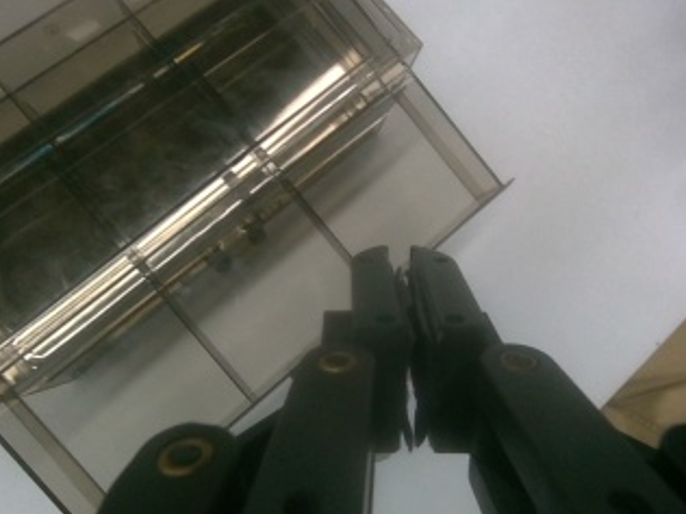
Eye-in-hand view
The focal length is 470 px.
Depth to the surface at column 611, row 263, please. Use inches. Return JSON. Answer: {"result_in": 12.5}
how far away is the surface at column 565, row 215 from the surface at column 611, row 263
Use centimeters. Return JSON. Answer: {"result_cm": 4.6}
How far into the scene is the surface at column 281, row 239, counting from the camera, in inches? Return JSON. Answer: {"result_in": 11.3}
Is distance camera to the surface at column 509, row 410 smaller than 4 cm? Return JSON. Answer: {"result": false}
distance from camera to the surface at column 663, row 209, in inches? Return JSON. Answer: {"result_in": 12.9}
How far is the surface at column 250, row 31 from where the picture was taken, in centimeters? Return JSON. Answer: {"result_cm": 21.1}
